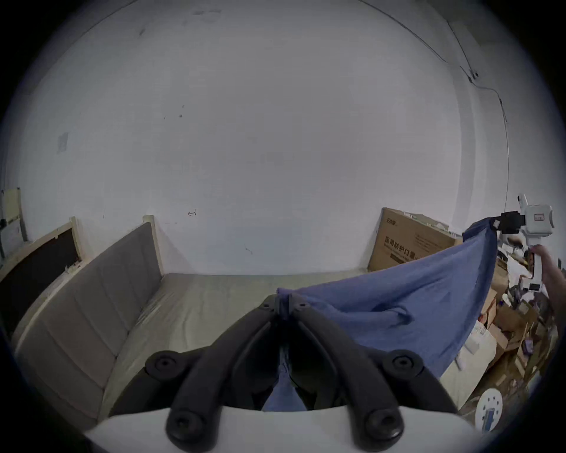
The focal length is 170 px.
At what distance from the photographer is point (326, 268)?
1125mm

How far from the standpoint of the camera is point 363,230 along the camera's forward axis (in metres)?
1.099

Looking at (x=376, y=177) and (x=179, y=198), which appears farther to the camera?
(x=376, y=177)

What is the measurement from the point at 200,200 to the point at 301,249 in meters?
0.665

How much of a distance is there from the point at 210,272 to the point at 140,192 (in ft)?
2.154

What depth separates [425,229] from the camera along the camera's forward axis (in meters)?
0.725

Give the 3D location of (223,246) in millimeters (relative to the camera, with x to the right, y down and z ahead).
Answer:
(-350, 114, 940)

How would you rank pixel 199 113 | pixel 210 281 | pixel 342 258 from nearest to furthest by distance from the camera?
pixel 199 113, pixel 210 281, pixel 342 258

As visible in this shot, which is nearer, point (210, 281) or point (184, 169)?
point (184, 169)

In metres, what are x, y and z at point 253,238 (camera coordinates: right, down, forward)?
(-0.175, 0.065, 0.959)

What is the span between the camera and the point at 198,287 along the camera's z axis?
2.747ft

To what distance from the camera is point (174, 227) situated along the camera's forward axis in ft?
2.768

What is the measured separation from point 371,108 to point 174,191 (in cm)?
130.2

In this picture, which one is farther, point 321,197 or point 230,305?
point 321,197

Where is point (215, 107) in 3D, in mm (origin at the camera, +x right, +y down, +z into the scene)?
(-354, -622, 683)

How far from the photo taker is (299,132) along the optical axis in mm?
813

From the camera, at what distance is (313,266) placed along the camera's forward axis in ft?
3.602

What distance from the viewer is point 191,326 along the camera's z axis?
1.886ft

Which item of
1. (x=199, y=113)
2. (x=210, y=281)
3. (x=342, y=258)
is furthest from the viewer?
(x=342, y=258)

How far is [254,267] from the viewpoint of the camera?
1019mm

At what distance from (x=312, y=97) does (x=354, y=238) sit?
942 millimetres

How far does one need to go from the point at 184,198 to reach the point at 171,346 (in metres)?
0.731

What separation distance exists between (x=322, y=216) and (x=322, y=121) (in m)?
0.565
